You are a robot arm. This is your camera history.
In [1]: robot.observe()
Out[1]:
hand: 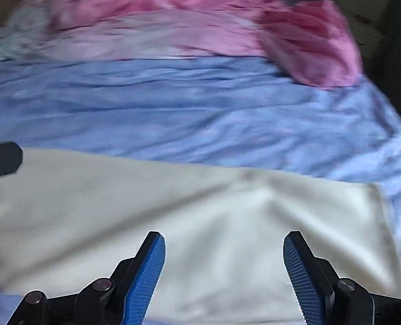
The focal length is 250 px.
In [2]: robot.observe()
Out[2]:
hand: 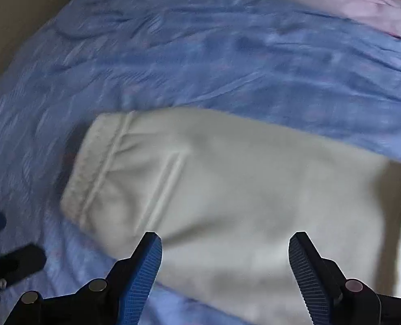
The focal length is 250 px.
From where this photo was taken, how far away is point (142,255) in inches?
3.8 in
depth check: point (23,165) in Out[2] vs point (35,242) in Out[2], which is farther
point (23,165) in Out[2]
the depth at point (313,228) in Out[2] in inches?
9.4 in
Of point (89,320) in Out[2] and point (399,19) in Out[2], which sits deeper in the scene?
point (399,19) in Out[2]
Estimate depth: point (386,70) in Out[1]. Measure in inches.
53.2 in
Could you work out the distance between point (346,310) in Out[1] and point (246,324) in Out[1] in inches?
10.7 in
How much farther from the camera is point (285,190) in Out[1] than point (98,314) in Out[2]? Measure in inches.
12.7 in
